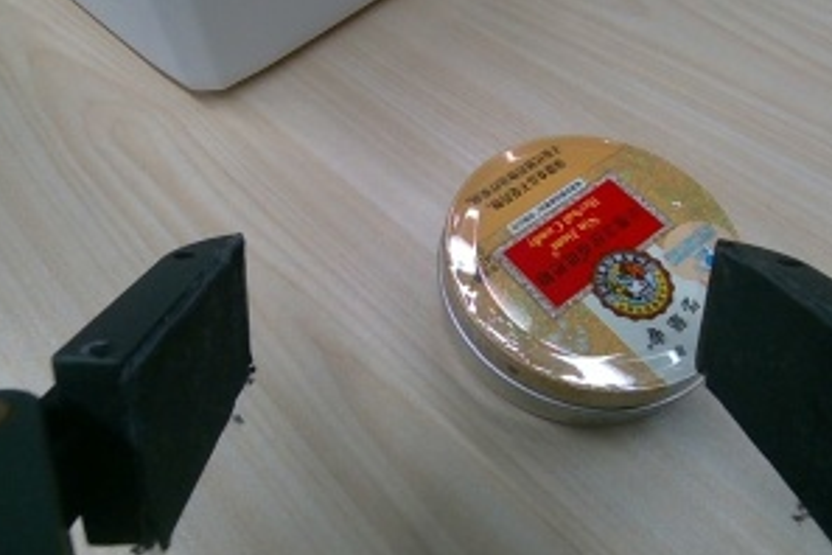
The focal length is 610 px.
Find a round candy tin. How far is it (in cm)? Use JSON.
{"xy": [586, 228], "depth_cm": 14.7}
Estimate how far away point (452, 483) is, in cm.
13.7
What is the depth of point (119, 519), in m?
0.066
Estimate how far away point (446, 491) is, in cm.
13.6
